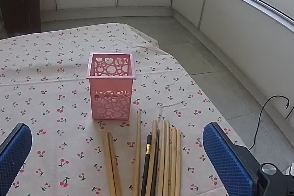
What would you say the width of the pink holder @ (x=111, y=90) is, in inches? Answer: 2.7 in.
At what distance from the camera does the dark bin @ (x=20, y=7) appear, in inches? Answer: 38.3 in.
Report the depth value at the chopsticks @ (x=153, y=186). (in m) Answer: 0.274 m.
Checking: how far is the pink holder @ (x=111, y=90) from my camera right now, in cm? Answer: 34.2 cm.
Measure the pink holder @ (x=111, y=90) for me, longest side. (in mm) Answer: 123 mm.
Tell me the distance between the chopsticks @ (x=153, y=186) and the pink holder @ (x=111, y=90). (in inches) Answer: 6.5 in.
